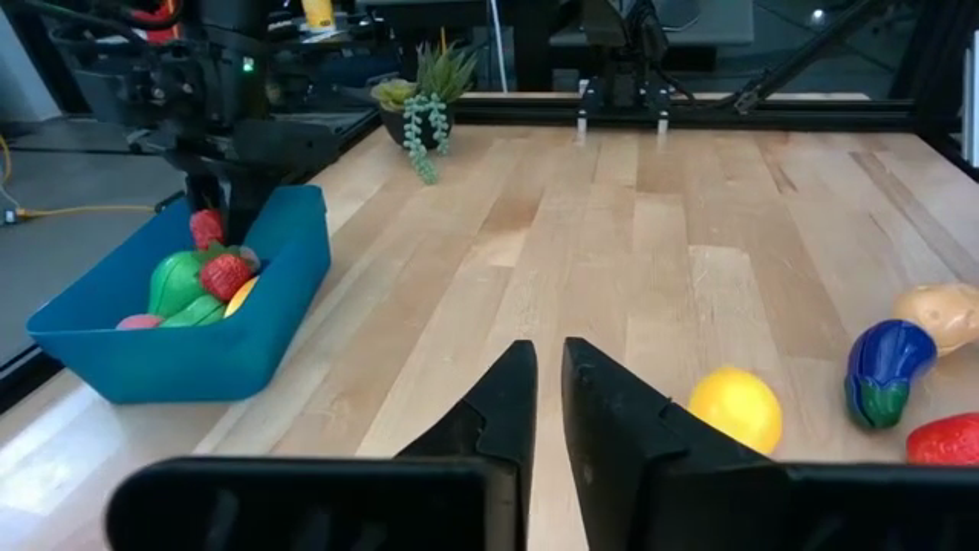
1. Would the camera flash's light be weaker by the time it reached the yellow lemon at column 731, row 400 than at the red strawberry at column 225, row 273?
no
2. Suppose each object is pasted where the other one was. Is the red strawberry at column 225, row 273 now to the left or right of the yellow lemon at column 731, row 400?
right
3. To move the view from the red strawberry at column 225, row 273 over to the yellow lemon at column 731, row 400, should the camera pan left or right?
right
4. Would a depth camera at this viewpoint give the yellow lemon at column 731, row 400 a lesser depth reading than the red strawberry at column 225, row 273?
yes
